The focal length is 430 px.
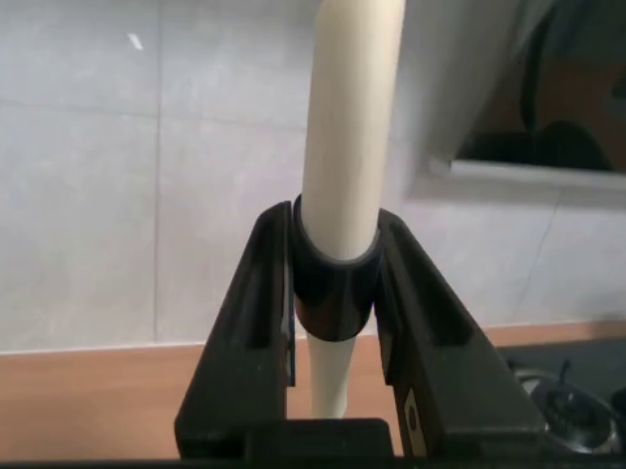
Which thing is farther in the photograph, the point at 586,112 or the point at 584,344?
the point at 584,344

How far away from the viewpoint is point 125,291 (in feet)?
2.259

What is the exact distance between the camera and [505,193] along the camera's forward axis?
2.753 ft

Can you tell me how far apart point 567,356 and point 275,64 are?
2.931 feet

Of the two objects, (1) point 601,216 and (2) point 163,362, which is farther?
(1) point 601,216

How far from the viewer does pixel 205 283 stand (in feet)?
2.379

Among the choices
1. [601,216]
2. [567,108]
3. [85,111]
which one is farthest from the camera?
[601,216]

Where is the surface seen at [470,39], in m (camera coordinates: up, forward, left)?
(0.311, 0.687, -0.249)

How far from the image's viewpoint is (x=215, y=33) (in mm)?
568

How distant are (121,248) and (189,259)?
4.19 inches

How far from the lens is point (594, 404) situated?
0.782 metres

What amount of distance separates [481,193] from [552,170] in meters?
0.132

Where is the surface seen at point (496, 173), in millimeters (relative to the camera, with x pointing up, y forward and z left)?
(93, 663, -280)

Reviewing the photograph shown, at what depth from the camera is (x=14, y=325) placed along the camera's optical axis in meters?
0.655

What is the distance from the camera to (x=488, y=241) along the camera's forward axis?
884 mm

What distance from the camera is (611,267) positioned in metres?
1.058

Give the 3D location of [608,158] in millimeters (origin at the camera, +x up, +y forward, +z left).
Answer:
(133, 753, -513)

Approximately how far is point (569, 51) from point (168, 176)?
0.597 metres

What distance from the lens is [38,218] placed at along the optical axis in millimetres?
597

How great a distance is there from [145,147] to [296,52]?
256 mm

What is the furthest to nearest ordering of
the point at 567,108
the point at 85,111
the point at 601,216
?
the point at 601,216 → the point at 567,108 → the point at 85,111

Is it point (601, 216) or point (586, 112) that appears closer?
point (586, 112)

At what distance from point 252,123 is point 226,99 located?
1.98 inches
